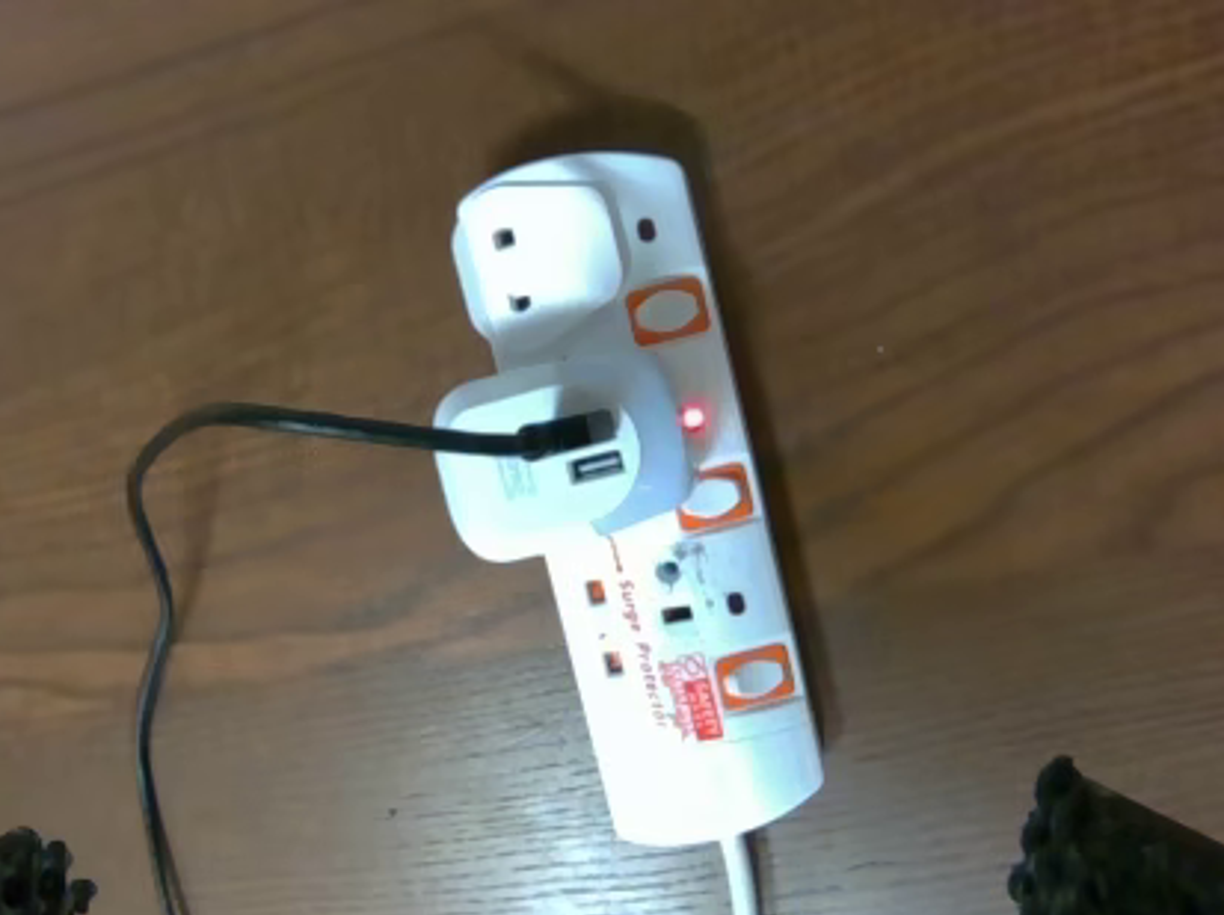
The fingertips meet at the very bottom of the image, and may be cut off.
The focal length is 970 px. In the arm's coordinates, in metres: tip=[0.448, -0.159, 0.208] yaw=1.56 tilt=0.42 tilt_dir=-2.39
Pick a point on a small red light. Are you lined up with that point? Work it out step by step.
Small red light: pixel (700, 419)
Where the gripper would land: (705, 568)
Offset right in the image ≈ -0.002 m
Offset up in the image ≈ 0.043 m
Image right, in the arm's axes = (cos(yaw), sin(yaw)) = (cos(1.56), sin(1.56)) = (0.011, 1.000)
Image up, in the arm's axes = (-sin(yaw), cos(yaw)) = (-1.000, 0.011)
Move = offset right × image right + offset up × image up = -0.002 × (0.011, 1.000) + 0.043 × (-1.000, 0.011) = (-0.043, -0.002) m
New position = tip + move = (0.448, -0.159) + (-0.043, -0.002) = (0.405, -0.161) m
Distance to move = √((-0.043)² + (-0.002)²) = 0.043 m
Lined up (within 0.02 m)? 0.043 ≥ 0.02, so no
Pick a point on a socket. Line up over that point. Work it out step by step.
Socket: pixel (680, 614)
Where the gripper would land: (705, 568)
Offset right in the image ≈ -0.007 m
Offset up in the image ≈ -0.014 m
Image right, in the arm's axes = (cos(yaw), sin(yaw)) = (cos(1.56), sin(1.56)) = (0.011, 1.000)
Image up, in the arm's axes = (-sin(yaw), cos(yaw)) = (-1.000, 0.011)
Move = offset right × image right + offset up × image up = -0.007 × (0.011, 1.000) + (-0.014) × (-1.000, 0.011) = (0.014, -0.007) m
New position = tip + move = (0.448, -0.159) + (0.014, -0.007) = (0.462, -0.166) m
Distance to move = √(0.014² + (-0.007)²) = 0.016 m
Lined up before moving (within 0.02 m)? 0.016 < 0.02, so yes
